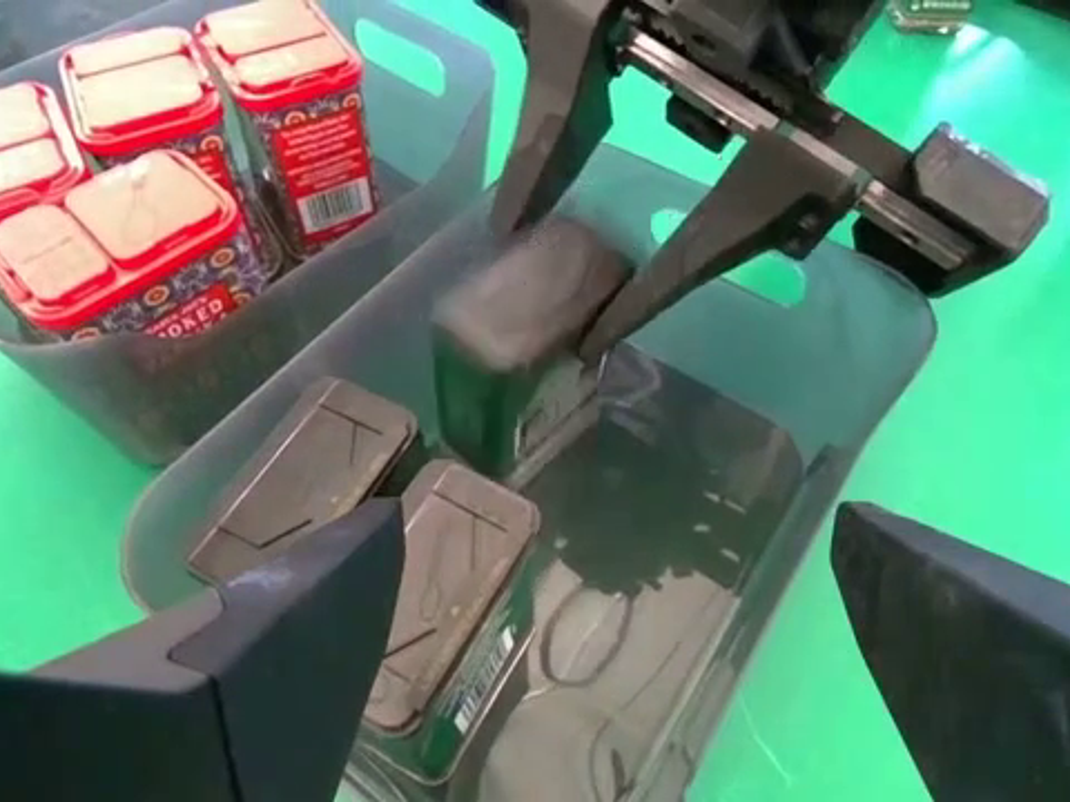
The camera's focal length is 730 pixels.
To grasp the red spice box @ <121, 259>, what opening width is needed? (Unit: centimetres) Roughly 6.5 centimetres
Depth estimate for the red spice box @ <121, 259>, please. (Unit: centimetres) Roughly 20.3 centimetres
